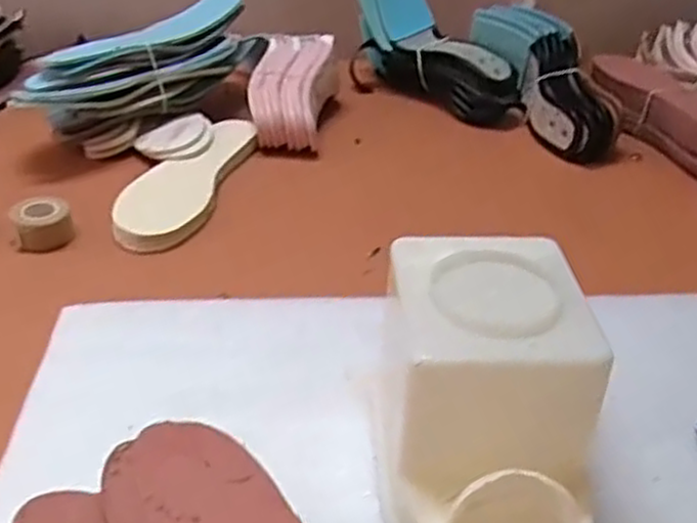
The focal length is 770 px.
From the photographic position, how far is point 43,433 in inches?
17.56

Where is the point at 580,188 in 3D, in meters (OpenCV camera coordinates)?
(0.223, -0.070, 0.728)

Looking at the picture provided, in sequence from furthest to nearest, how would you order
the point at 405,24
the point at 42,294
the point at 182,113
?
1. the point at 405,24
2. the point at 182,113
3. the point at 42,294

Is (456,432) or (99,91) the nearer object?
(456,432)

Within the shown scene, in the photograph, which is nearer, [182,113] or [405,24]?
[182,113]

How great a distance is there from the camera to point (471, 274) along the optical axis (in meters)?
0.407

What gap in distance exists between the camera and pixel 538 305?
1.297ft

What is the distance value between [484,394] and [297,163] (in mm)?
456

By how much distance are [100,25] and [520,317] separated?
0.840m

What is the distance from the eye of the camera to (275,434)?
46.0 centimetres

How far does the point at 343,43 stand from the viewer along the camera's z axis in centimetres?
103.0

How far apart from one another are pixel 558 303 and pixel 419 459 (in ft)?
0.354

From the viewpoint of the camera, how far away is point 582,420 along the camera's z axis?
37.5 centimetres

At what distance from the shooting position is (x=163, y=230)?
0.637 m

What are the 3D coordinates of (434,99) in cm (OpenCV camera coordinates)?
(10.1, -19.0, 89.6)

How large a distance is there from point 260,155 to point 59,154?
199 mm

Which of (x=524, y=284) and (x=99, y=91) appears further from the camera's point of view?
(x=99, y=91)

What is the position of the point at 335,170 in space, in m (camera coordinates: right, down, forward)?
(-0.013, -0.092, 0.772)

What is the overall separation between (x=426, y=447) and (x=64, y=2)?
0.866 metres

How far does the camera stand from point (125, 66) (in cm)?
77.6

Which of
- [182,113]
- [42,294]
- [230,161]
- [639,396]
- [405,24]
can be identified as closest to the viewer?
[639,396]

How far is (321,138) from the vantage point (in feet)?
2.677

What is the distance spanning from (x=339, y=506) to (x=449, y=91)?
0.572m
